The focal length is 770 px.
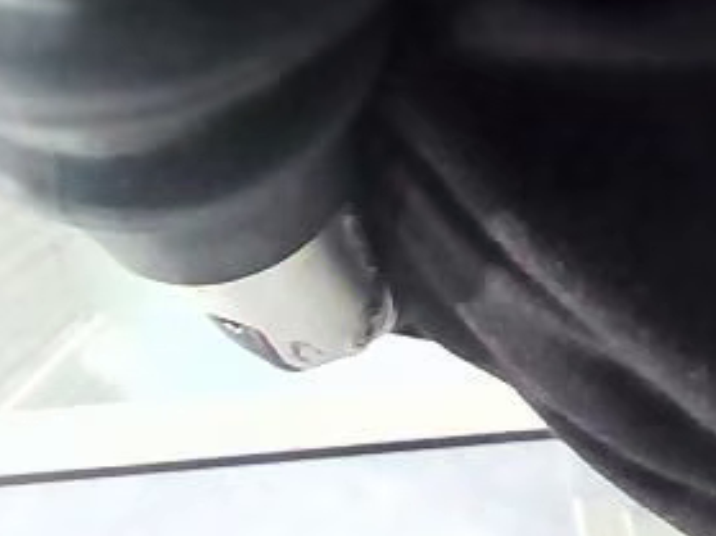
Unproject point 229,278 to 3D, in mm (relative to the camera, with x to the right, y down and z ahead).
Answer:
(-12, 1, 83)

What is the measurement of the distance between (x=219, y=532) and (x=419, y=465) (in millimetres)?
187

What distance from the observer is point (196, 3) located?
65mm

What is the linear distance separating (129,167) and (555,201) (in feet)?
0.13

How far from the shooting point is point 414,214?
77mm

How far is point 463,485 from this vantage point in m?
0.60

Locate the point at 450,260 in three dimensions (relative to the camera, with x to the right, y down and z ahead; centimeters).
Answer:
(0.9, -0.1, 7.8)

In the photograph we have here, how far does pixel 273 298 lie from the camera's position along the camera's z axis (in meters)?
0.09

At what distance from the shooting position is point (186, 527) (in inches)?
27.58

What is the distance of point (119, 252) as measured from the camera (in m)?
0.08

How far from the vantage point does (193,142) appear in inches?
2.95

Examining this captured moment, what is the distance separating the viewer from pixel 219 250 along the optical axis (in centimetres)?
7.9

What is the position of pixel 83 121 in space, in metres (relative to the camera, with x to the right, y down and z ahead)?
(-0.023, -0.013, 0.073)

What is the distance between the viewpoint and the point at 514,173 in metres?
0.07
